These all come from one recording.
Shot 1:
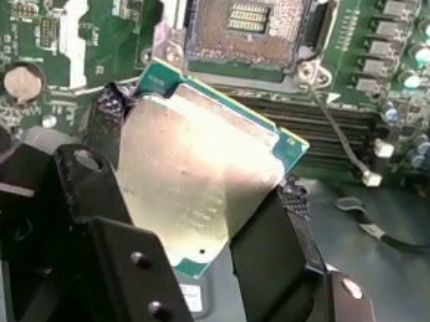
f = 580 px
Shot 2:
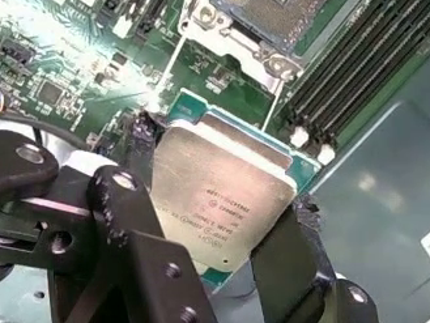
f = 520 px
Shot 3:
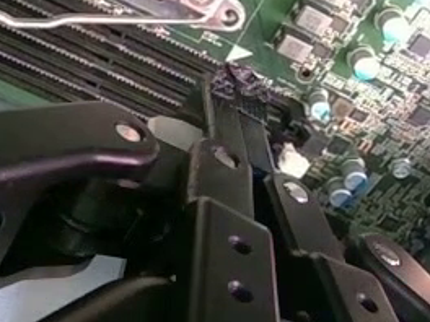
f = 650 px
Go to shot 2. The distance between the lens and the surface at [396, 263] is 234mm.
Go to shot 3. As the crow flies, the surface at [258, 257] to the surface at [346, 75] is 133mm.
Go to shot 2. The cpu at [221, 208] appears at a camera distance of 150mm.
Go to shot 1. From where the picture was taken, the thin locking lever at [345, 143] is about 340mm away.
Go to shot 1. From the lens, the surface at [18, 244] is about 108mm away.
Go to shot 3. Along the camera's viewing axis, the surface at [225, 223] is 97mm out.
